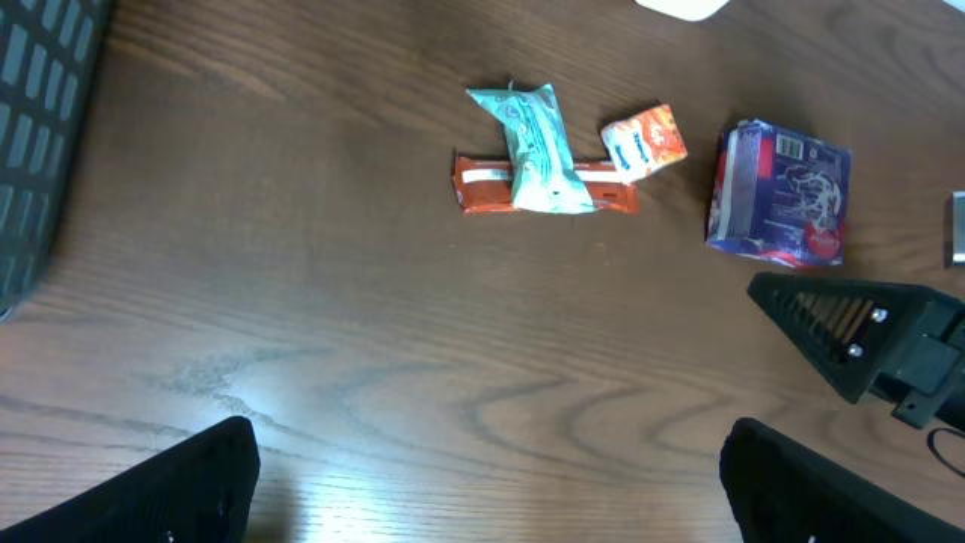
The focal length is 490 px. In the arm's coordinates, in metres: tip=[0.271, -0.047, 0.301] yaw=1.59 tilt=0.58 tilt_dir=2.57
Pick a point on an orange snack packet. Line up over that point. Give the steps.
Orange snack packet: pixel (480, 175)
Spot straight below the gripper: (350, 320)
Offset right in the picture ≈ 0.100 m
Offset up in the picture ≈ 0.117 m
Picture right, in the arm's axes = (cos(yaw), sin(yaw)) = (cos(1.59), sin(1.59)) = (-0.019, 1.000)
Picture up, in the arm's axes = (-sin(yaw), cos(yaw)) = (-1.000, -0.019)
Move = offset right × picture right + offset up × picture up = 0.100 × (-0.019, 1.000) + 0.117 × (-1.000, -0.019) = (-0.119, 0.098) m
New position = tip + move = (0.271, -0.047) + (-0.119, 0.098) = (0.152, 0.051) m
Length of the move = √((-0.119)² + 0.098²) = 0.154 m
Lined up already (within 0.02 m)? 0.154 ≥ 0.02, so no
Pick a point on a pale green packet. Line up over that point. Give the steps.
Pale green packet: pixel (551, 190)
Spot straight below the gripper: (350, 320)
Offset right in the picture ≈ 0.144 m
Offset up in the picture ≈ 0.101 m
Picture right, in the arm's axes = (cos(yaw), sin(yaw)) = (cos(1.59), sin(1.59)) = (-0.019, 1.000)
Picture up, in the arm's axes = (-sin(yaw), cos(yaw)) = (-1.000, -0.019)
Move = offset right × picture right + offset up × picture up = 0.144 × (-0.019, 1.000) + 0.101 × (-1.000, -0.019) = (-0.104, 0.142) m
New position = tip + move = (0.271, -0.047) + (-0.104, 0.142) = (0.167, 0.095) m
Length of the move = √((-0.104)² + 0.142²) = 0.176 m
Lined up already (within 0.02 m)? 0.176 ≥ 0.02, so no
